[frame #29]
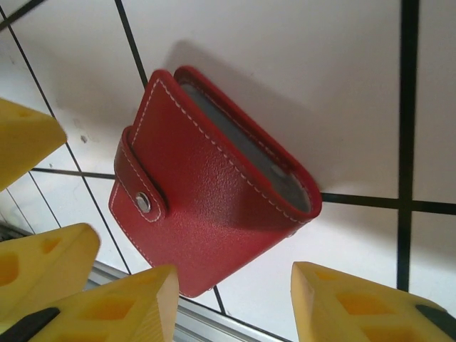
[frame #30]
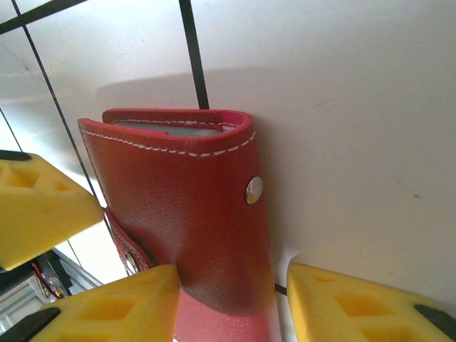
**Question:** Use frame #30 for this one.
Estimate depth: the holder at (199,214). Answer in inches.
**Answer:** about 2.7 inches

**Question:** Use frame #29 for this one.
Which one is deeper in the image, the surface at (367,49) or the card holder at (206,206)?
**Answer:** the card holder at (206,206)

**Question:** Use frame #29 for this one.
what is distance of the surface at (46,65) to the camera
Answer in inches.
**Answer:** about 6.4 inches

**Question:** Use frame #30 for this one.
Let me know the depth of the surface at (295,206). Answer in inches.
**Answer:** about 3.0 inches

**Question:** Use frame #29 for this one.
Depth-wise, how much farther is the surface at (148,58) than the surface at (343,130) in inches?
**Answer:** about 1.2 inches

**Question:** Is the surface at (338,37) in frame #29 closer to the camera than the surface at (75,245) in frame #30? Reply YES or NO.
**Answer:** YES

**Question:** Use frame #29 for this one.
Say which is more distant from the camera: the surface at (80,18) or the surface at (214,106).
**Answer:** the surface at (80,18)

